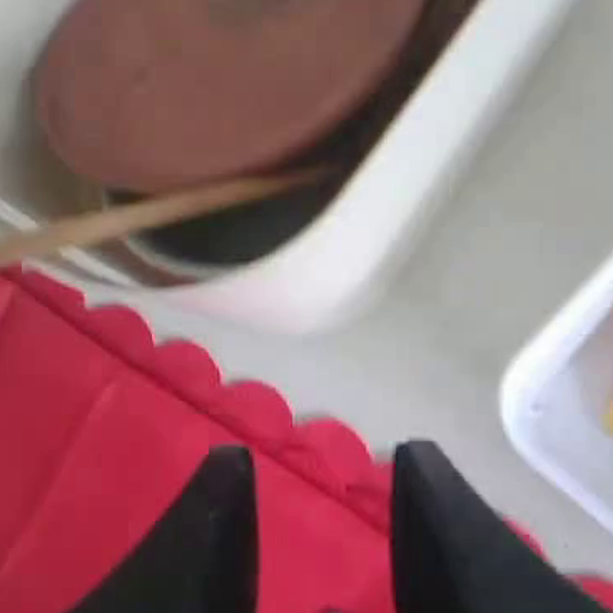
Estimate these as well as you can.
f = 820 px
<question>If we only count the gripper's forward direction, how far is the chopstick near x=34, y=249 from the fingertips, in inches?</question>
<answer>~3.2 inches</answer>
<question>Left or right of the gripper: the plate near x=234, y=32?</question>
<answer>Left</answer>
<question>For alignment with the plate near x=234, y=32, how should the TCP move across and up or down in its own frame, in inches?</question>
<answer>1.0 inches to the left / 2.1 inches up</answer>
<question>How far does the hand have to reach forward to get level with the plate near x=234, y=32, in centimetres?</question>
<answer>~18.6 centimetres</answer>
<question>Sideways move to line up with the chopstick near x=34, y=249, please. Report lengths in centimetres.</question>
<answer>6.5 centimetres to the left</answer>
